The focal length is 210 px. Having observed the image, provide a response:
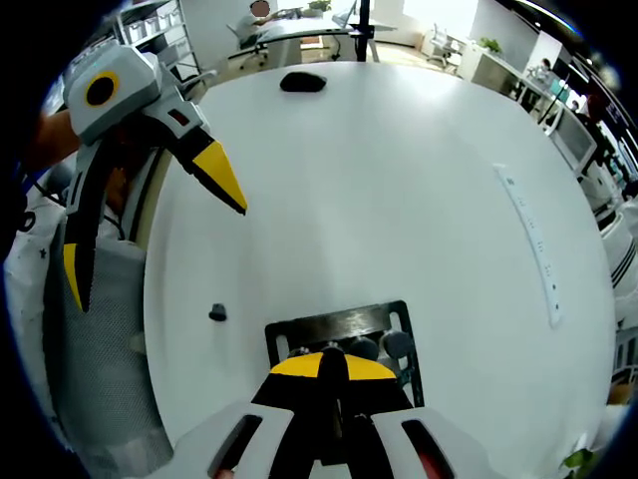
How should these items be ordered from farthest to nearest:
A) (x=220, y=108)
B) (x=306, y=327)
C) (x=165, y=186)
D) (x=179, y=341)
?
1. (x=220, y=108)
2. (x=165, y=186)
3. (x=179, y=341)
4. (x=306, y=327)

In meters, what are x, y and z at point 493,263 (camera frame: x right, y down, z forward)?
(0.210, 0.010, 0.211)

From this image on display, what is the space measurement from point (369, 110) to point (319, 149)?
5.61 inches

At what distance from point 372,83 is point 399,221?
1.202ft

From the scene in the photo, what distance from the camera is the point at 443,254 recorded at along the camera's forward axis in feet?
0.708

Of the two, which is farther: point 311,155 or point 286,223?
point 311,155

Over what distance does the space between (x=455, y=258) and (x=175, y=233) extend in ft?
1.150

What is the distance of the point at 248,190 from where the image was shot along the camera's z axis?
24.5cm

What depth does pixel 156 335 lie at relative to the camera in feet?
0.598

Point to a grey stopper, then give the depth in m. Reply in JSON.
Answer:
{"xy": [396, 344], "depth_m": 0.126}

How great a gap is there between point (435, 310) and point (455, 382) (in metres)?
0.087

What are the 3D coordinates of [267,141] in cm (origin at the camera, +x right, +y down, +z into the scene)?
(-9.3, -17.3, 27.7)

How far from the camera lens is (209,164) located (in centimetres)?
10.4

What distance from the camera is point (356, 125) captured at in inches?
11.33

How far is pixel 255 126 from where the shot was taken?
293 mm

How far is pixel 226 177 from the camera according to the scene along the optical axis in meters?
0.111

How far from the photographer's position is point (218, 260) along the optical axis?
8.43 inches

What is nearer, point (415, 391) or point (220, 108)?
point (415, 391)
